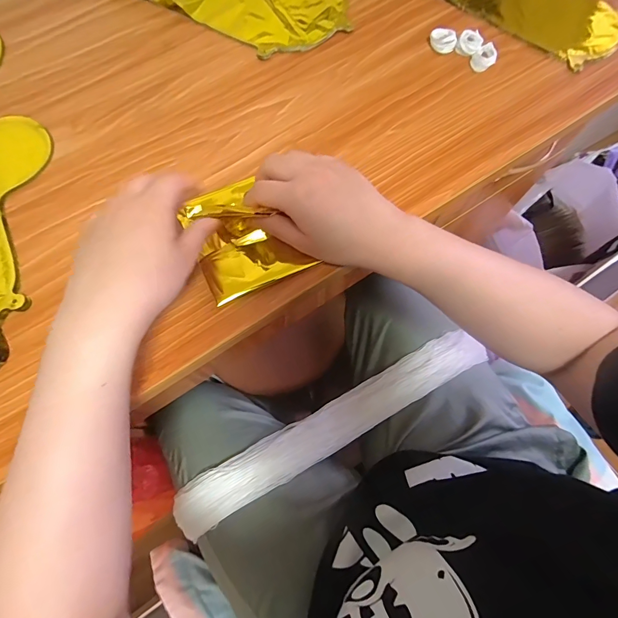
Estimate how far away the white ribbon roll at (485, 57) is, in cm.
41.1
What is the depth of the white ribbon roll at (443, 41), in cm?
42.0
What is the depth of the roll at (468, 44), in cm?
41.8
